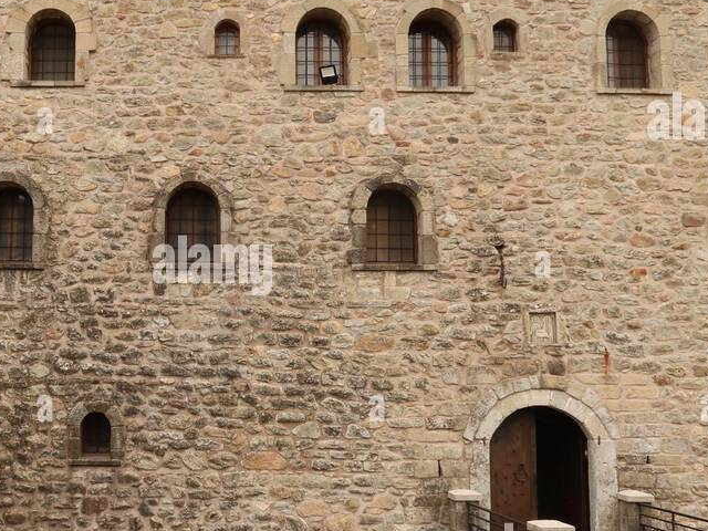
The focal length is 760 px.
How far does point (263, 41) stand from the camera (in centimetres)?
1091

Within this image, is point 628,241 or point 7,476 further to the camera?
point 628,241

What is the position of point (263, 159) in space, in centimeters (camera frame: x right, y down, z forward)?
(-128, -146, 1063)

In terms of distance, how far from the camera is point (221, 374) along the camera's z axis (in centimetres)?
1003

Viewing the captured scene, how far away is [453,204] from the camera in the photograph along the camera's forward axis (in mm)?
11010

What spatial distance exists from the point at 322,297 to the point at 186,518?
11.5 ft

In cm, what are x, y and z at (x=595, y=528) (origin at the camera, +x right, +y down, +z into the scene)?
(312, 349, 1057)

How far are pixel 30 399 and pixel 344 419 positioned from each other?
4.24m

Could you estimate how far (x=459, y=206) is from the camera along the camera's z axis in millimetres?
11017

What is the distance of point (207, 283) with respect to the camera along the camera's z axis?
1024 centimetres

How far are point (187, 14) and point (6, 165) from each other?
3333 mm

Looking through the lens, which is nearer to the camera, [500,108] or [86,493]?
[86,493]

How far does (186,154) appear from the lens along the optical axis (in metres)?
10.4

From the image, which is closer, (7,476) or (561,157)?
(7,476)

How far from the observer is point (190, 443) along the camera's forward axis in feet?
32.2

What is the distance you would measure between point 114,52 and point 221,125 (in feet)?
6.09

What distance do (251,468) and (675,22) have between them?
8.63 m

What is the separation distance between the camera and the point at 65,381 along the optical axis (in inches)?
379

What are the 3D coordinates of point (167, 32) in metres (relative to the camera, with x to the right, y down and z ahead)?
(-2.65, -3.29, 10.68)

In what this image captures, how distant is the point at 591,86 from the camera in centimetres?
1165

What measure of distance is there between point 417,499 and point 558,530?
2944 mm
